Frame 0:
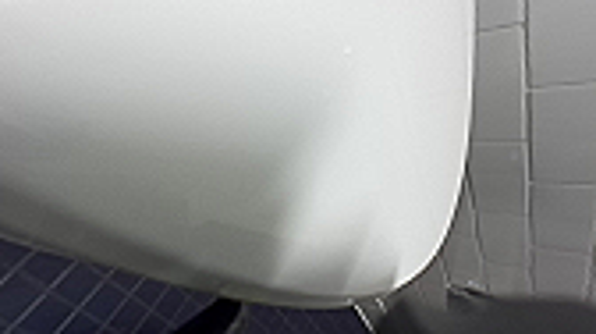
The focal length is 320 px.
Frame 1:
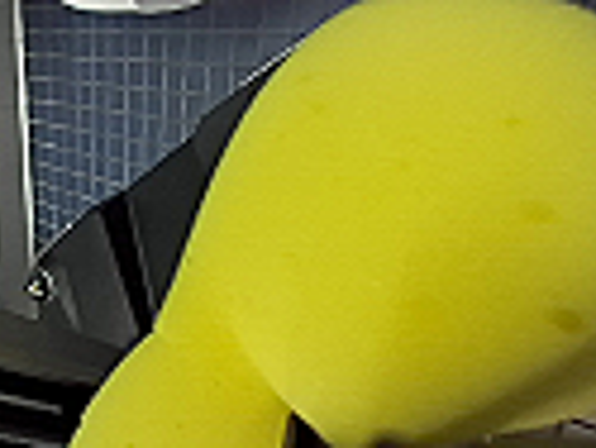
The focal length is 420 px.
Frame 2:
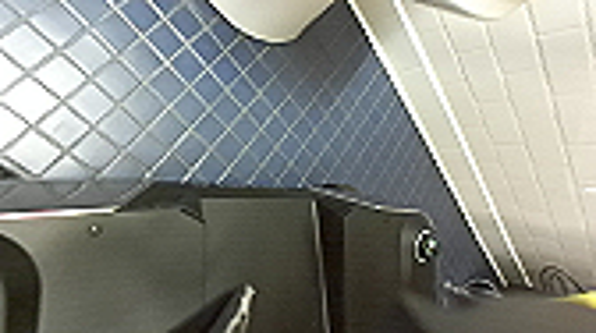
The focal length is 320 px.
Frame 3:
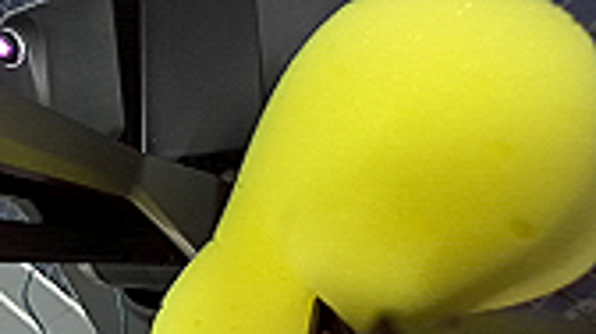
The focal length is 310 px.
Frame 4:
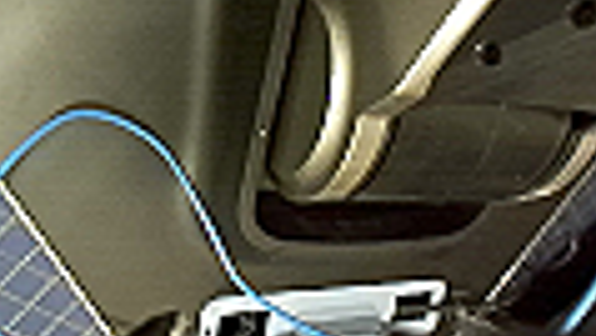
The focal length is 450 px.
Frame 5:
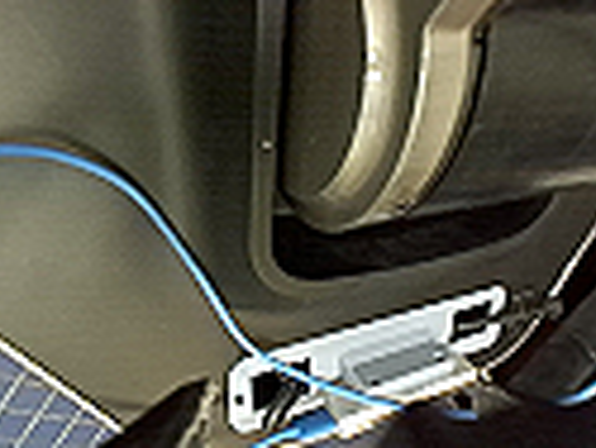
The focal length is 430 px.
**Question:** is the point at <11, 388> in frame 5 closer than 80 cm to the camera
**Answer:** yes

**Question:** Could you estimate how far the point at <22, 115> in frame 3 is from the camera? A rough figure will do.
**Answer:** 16 cm

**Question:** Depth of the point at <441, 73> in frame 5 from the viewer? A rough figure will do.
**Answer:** 12 cm

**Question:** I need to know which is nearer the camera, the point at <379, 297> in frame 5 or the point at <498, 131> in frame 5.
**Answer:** the point at <498, 131> in frame 5

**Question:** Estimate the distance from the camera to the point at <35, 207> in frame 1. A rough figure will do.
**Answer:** 104 cm

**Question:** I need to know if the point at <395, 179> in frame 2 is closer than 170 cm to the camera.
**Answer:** yes

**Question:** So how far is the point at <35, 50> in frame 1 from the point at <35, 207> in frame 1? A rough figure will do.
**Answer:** 39 cm

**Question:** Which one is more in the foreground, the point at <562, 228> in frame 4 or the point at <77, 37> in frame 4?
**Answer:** the point at <77, 37> in frame 4

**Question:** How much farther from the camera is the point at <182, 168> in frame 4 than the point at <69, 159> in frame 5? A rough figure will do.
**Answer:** 12 cm

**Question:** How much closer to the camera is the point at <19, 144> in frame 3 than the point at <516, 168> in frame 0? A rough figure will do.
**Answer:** 30 cm

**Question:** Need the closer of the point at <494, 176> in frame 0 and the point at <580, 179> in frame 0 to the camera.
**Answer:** the point at <580, 179> in frame 0

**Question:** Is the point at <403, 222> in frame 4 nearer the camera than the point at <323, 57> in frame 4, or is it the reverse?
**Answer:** the point at <323, 57> in frame 4

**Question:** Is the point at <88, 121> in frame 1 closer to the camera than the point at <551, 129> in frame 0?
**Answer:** no

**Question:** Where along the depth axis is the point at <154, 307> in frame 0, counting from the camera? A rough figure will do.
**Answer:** 55 cm

